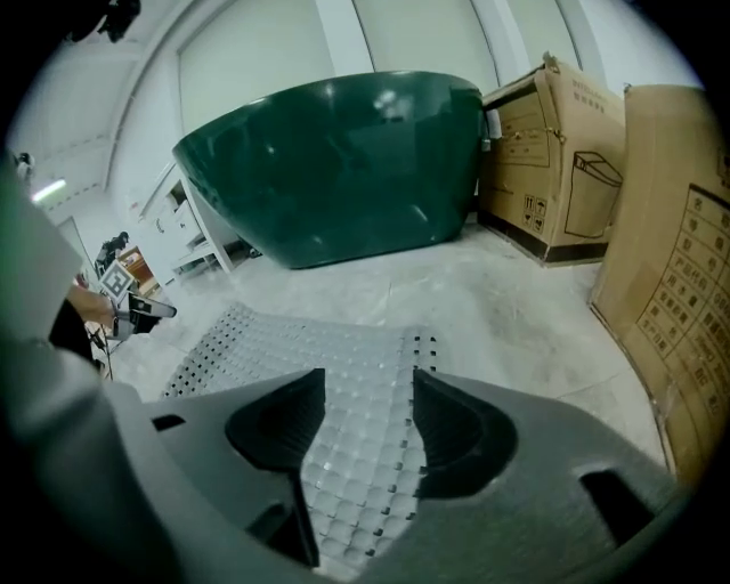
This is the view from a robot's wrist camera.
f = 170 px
**Which is the closer of the two, the mat @ (286, 343) or point (361, 416)?**
Point (361, 416).

**I want to know how far point (465, 301) is from the camera. In mm, please.**
343 mm.

**Depth estimate for point (446, 165), please. In mm, please.**
402 mm.

**Point (361, 172) — depth in mm?**
408 mm.

